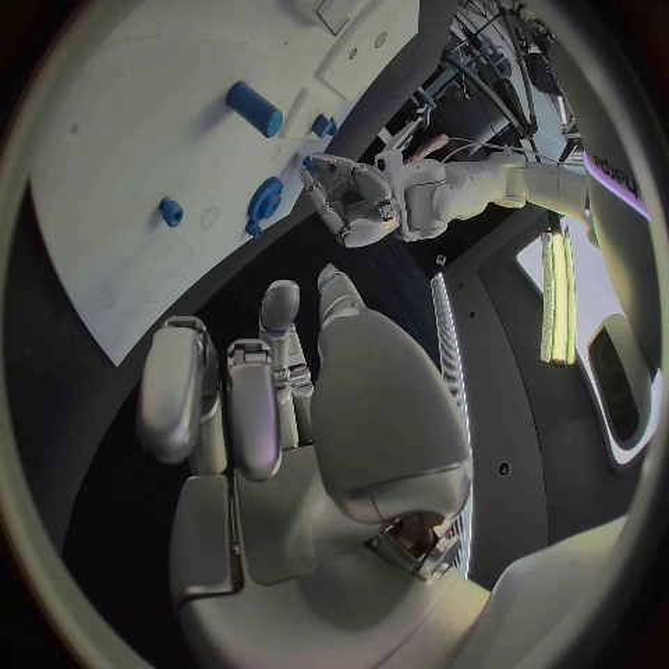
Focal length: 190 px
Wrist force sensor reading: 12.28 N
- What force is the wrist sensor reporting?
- The wrist sensor is reporting 12.28 N.
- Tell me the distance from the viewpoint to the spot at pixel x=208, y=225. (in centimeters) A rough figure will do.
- about 16 cm
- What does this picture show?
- A fisheye view shows a robot's pale grey hand in the foreground and another robotic hand reaching toward a white surface with several blue parts on it.
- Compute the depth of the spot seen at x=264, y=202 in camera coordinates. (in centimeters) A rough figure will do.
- about 22 cm
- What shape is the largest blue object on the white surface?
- It is a cylinder.
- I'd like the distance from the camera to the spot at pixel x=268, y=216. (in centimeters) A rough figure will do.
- about 24 cm
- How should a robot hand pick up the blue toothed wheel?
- It should grip the wheel gently by opposite sides of its rim and lift it without scraping the teeth.
